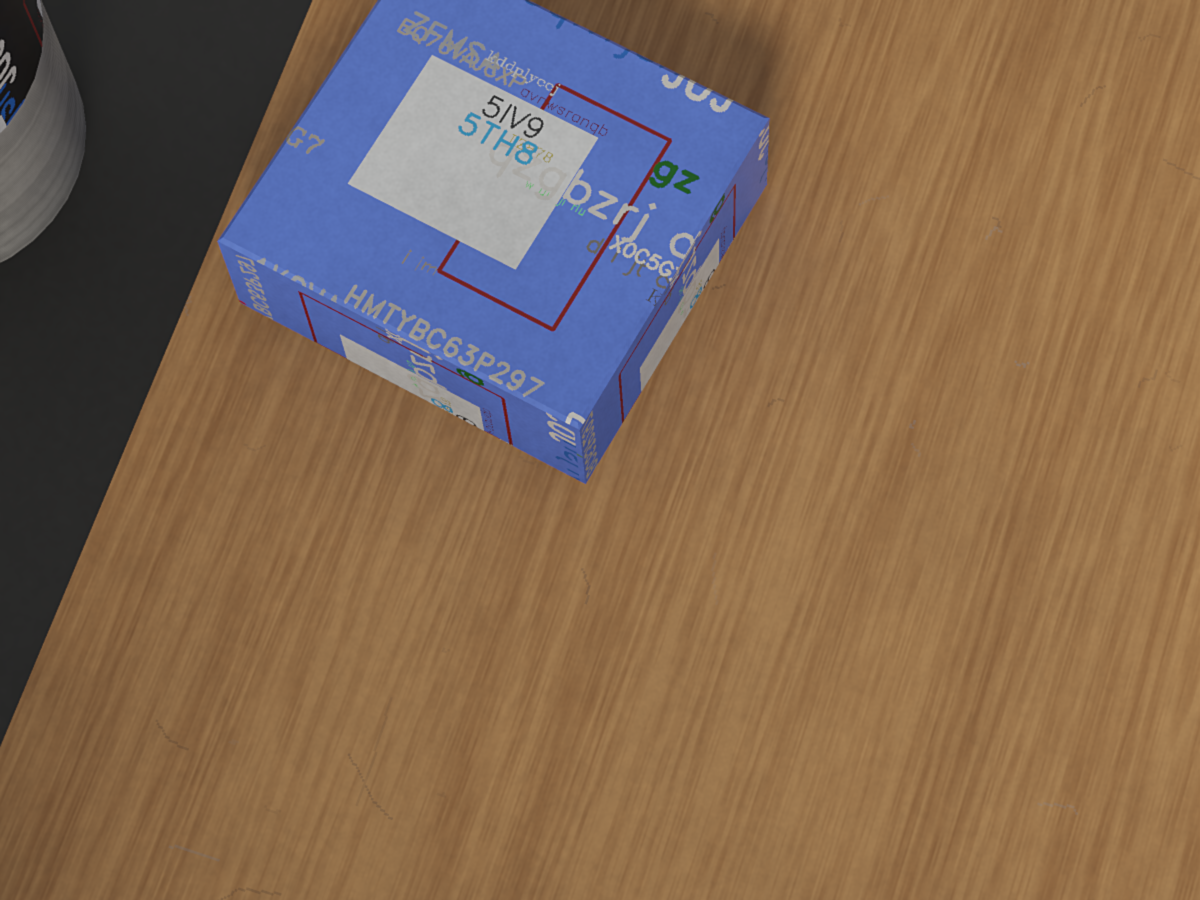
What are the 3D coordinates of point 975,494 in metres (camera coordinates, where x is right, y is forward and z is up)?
(0.068, 0.548, -0.008)

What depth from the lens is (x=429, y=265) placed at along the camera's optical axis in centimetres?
53.6

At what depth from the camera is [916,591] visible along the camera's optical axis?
54.2cm

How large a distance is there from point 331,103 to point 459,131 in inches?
0.95

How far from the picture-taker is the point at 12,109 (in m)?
0.537

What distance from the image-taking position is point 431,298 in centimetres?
53.4

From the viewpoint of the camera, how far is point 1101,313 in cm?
56.0

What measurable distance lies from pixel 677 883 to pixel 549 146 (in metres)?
0.133

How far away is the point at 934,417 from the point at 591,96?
8.6 cm

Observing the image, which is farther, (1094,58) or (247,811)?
(1094,58)

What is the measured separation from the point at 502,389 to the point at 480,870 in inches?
3.31

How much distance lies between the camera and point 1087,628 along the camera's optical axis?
0.538m

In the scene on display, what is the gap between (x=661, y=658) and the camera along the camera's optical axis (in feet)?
1.769

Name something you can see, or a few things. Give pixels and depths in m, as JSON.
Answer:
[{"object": "box", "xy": [499, 217], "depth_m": 0.539}]

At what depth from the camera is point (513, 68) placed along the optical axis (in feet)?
1.802

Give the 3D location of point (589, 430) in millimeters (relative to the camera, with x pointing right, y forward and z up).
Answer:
(-2, 532, 3)

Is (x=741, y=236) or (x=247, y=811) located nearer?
(x=247, y=811)
